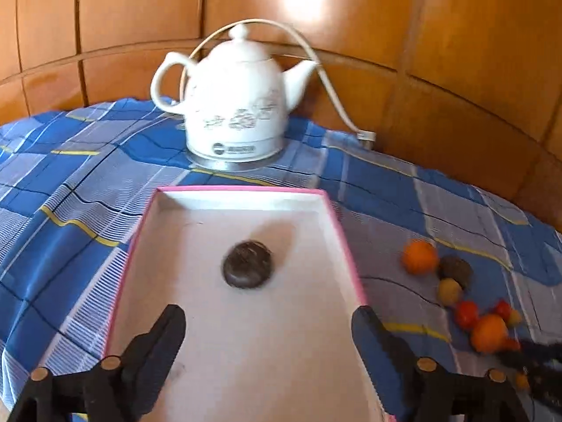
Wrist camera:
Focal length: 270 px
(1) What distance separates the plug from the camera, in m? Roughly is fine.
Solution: About 0.46 m.
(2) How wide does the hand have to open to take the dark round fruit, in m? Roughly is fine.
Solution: About 0.04 m.
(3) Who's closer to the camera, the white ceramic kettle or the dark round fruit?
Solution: The dark round fruit.
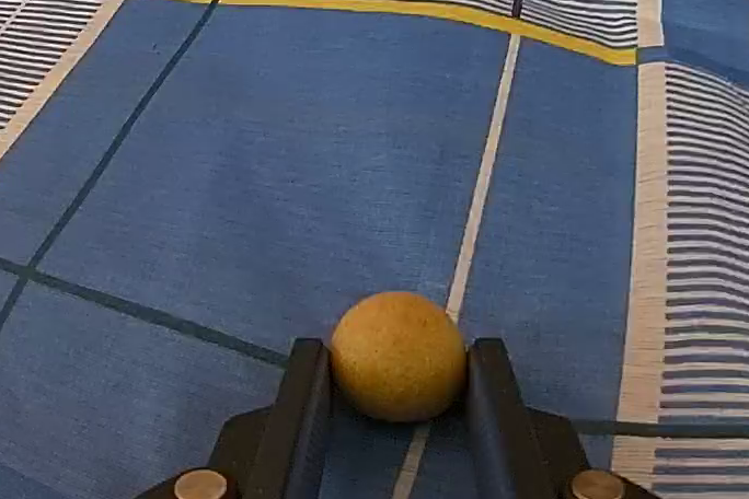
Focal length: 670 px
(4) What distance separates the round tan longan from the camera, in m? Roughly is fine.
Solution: About 0.11 m.
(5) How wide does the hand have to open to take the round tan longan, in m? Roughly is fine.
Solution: About 0.02 m.
